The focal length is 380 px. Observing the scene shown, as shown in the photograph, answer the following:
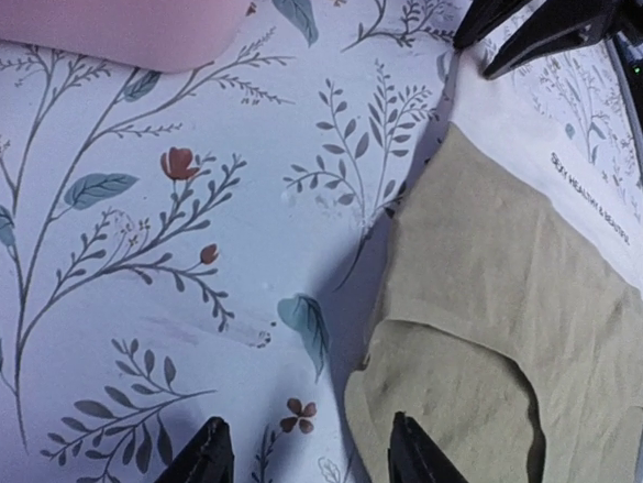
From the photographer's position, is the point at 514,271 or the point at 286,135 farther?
the point at 514,271

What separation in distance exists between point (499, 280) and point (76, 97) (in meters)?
0.182

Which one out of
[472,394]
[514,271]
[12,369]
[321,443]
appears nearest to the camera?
[12,369]

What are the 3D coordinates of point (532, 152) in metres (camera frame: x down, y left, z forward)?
(-0.051, -0.122, 0.189)

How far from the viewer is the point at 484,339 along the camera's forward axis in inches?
5.66

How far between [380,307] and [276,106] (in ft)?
0.262

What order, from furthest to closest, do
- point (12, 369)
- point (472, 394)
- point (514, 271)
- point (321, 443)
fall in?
1. point (514, 271)
2. point (472, 394)
3. point (321, 443)
4. point (12, 369)

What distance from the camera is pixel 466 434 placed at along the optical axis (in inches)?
5.16

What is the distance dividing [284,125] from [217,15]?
0.047m

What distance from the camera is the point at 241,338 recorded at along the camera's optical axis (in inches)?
4.23

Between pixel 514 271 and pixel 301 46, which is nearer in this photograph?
pixel 301 46

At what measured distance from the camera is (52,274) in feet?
0.289

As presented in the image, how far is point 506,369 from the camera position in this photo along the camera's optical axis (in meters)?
0.146

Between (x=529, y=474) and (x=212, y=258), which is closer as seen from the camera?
(x=212, y=258)

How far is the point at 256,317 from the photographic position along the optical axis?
0.363 ft

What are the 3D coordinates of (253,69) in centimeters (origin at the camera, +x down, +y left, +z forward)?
(-6.4, 2.5, 12.8)

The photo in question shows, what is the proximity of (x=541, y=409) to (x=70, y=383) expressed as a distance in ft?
0.643

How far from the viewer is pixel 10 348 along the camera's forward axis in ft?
0.257

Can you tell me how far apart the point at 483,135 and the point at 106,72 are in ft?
0.550

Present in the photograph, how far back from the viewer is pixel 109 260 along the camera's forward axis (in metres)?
0.096

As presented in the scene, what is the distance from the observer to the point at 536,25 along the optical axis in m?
0.139

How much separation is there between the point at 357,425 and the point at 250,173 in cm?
9.1

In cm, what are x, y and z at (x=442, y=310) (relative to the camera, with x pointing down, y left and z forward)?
(2.7, -4.7, 13.8)
